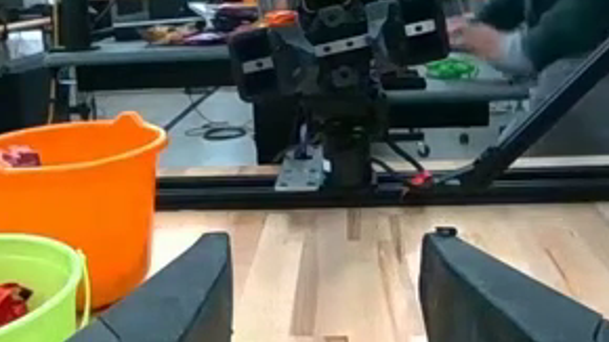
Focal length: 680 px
### Report the depth value at the point at (78, 74).
(A) 11.0 cm (B) 23.8 cm (C) 111.5 cm (D) 51.5 cm
C

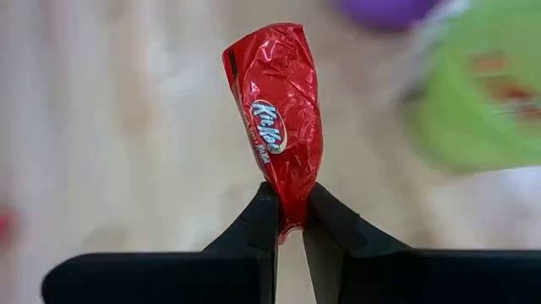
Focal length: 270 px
### Report the depth value at the point at (280, 45).
(A) 9.6 cm (B) 15.9 cm (C) 26.3 cm
A

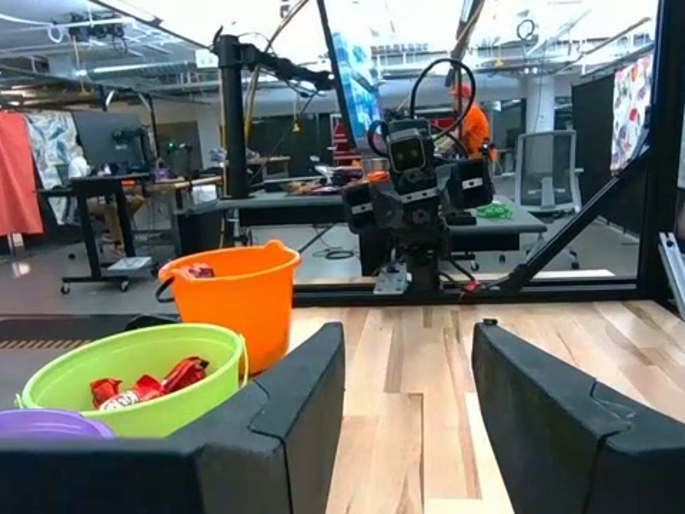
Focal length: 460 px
### Report the depth value at the point at (73, 263).
(A) 777.6 cm (B) 489.2 cm (C) 1236.1 cm
B

